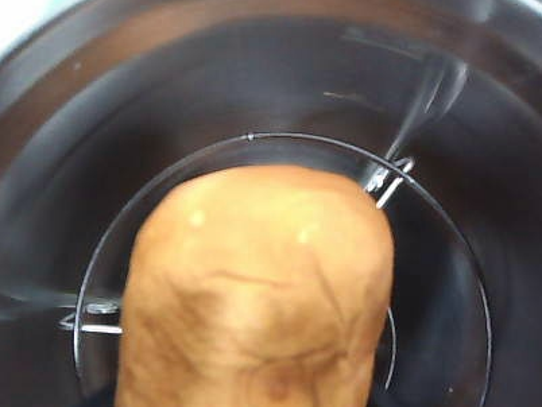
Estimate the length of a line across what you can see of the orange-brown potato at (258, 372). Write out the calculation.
Actual size ~ 4.1 cm
Endpoints: (119, 363), (371, 381)
Size in pixels = sqrt((371 - 119)**2 + (381 - 363)**2) = 253 px
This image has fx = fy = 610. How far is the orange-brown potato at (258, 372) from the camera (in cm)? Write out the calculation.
Depth = focal length * actual size / size in pixels = 610 * 4.1 / 253 = 9.9 cm
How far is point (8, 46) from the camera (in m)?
0.101
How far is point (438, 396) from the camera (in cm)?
14.6
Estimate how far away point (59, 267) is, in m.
0.141
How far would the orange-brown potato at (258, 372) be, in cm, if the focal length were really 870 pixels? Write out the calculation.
Depth = focal length * actual size / size in pixels = 870 * 4.1 / 253 = 14.1 cm
